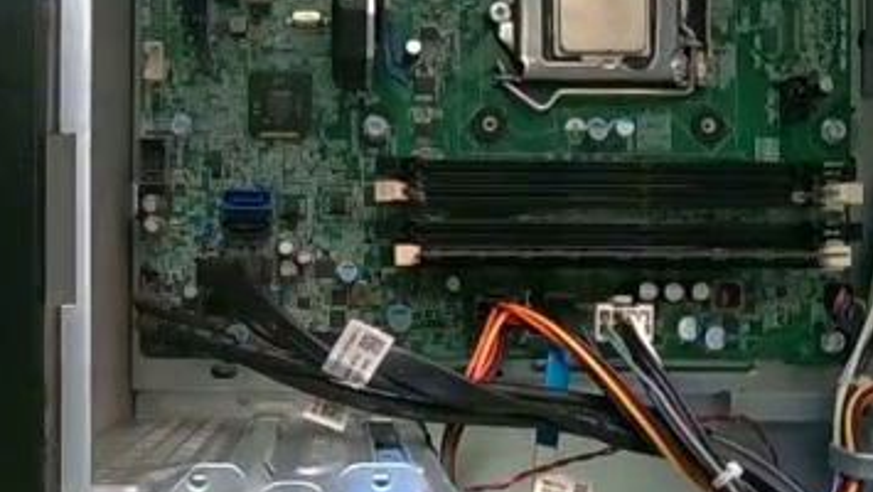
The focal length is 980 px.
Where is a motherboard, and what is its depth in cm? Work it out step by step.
Pixel: (497, 28)
Endpoints: (141, 30), (854, 30)
Apparent size = 854 − 141 = 713 px
Physical size ≈ 24.4 cm
Distance = focal length × physical size / apparent size = 980 × 24.4 / 713 = 33.5 cm
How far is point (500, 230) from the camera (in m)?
0.322
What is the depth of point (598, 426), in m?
0.282
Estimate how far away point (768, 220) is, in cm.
32.4
